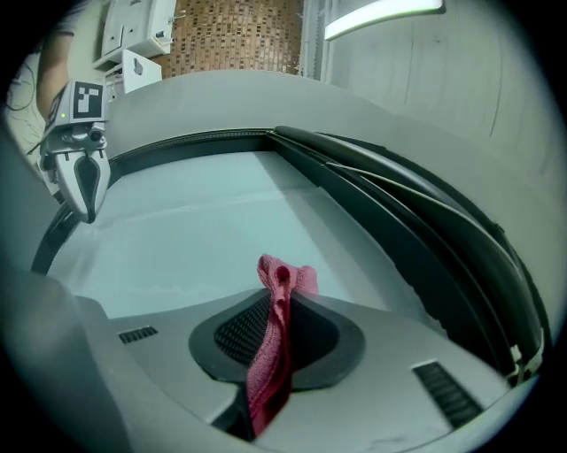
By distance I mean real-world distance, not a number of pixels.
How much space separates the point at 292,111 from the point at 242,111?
0.242m

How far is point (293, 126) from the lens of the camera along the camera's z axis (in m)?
0.586

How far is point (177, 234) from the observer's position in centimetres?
17.4

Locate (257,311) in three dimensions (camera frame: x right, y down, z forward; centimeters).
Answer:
(-1.7, 5.9, 8.2)

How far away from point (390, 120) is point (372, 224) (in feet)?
3.770

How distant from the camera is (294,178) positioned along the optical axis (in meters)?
0.339

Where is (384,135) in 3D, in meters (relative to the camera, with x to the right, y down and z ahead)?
(0.785, -0.692, 0.759)

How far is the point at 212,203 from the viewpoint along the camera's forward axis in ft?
0.773

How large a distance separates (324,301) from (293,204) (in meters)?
0.188

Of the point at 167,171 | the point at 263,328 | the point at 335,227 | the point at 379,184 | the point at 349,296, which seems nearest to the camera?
the point at 263,328

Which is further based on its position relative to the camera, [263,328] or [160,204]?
[160,204]

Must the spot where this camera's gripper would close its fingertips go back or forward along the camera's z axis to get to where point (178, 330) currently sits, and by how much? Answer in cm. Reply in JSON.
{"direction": "back", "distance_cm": 6.5}

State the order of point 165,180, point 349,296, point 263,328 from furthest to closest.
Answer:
point 165,180 → point 349,296 → point 263,328

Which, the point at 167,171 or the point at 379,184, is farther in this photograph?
the point at 167,171

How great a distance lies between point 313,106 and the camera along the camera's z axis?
0.541 meters

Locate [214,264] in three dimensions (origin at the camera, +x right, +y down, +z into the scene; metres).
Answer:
(-0.080, 0.047, 0.146)

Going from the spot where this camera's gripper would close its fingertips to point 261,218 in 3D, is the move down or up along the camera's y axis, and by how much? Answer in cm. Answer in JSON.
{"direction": "up", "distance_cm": 6.4}

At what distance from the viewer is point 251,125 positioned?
1.723 ft

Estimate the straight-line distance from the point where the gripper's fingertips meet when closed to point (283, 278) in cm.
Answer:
1.2

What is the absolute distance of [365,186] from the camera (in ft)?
0.507

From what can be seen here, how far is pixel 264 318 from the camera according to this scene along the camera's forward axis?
92mm

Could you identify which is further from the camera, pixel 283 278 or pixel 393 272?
pixel 393 272

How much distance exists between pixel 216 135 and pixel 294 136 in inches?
12.62

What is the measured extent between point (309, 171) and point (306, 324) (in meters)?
0.328

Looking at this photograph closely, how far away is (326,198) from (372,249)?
140 mm

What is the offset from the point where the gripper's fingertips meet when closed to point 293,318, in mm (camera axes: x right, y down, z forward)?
(16, 18, -16)

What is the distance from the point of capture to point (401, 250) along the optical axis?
0.144 m
